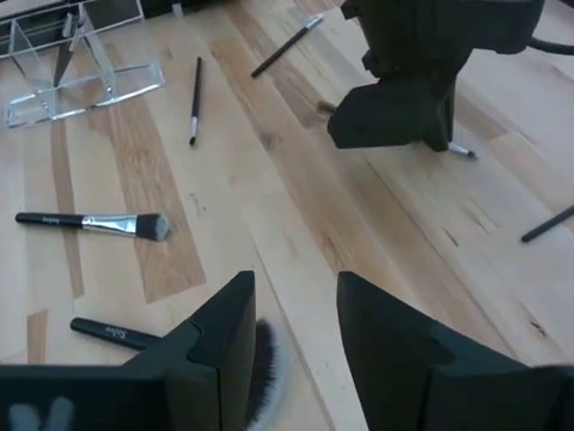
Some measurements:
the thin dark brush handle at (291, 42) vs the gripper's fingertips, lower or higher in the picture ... higher
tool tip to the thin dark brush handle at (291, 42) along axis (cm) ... 39
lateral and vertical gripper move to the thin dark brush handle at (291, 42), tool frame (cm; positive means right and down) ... 3, -9
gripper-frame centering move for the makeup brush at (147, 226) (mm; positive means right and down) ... -100, 59
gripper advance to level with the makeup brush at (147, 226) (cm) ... 19
